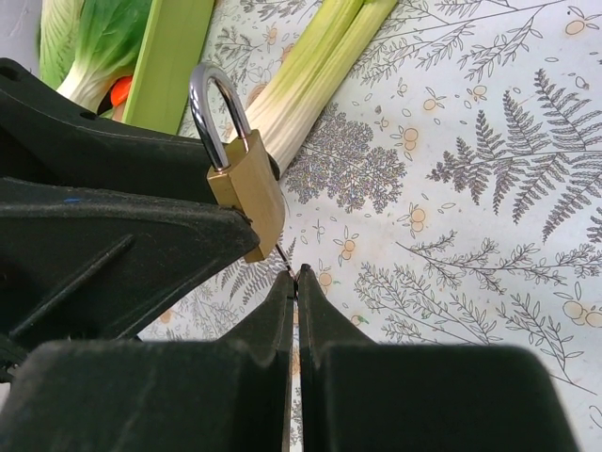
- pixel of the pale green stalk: (x=311, y=75)
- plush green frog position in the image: Not in view
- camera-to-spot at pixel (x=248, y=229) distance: 10.5 cm
